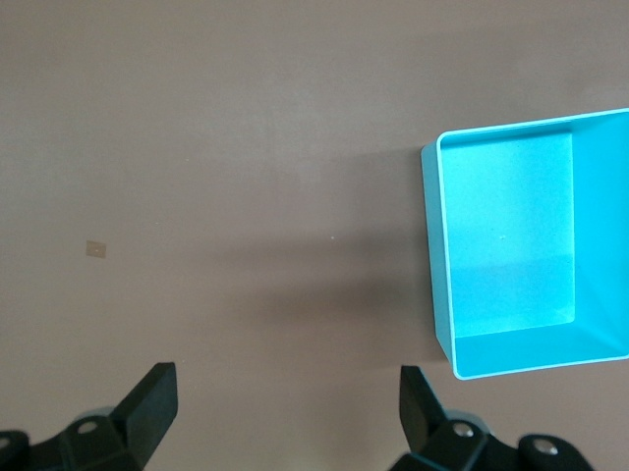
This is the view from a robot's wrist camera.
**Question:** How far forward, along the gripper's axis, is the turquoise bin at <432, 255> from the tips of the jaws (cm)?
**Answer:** about 38.3 cm

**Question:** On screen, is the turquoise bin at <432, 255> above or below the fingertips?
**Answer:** above

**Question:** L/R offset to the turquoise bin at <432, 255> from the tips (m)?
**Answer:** right: 0.181 m

